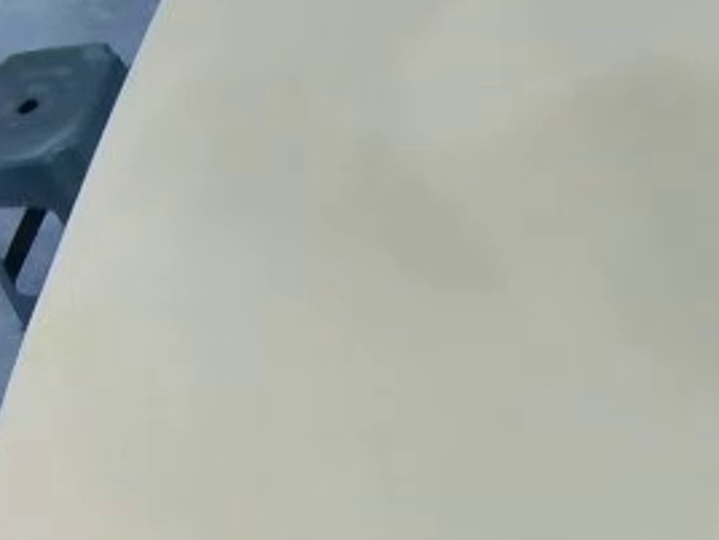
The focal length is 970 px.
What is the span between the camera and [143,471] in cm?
44.5

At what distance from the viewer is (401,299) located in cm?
47.4

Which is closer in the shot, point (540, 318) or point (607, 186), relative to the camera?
point (540, 318)

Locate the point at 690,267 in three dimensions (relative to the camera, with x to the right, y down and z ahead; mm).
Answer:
(159, -3, 452)

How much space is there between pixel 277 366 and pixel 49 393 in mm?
124

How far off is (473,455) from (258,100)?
0.279 m

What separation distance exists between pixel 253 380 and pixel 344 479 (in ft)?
0.240

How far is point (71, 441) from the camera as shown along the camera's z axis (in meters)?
0.464

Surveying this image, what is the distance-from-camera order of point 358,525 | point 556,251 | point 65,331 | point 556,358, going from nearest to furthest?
1. point 358,525
2. point 556,358
3. point 556,251
4. point 65,331

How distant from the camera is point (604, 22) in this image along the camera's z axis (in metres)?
0.577

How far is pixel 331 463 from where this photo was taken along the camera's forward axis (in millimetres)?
427

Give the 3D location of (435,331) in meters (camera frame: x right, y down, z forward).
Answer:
(0.036, 0.029, 0.458)

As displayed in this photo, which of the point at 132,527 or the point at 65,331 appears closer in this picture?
the point at 132,527

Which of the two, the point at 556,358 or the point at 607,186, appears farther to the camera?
the point at 607,186

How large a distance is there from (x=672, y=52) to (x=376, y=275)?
0.228 m

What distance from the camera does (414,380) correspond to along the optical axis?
445 mm

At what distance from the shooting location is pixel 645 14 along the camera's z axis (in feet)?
1.886

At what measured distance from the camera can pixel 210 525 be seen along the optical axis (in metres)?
0.420

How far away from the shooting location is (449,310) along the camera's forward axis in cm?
46.5

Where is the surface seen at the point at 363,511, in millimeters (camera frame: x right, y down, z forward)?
(1, 103, 409)

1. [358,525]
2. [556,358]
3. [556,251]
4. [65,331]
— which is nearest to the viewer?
[358,525]

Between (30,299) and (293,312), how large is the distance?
4.221 feet

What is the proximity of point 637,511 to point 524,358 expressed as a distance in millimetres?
91
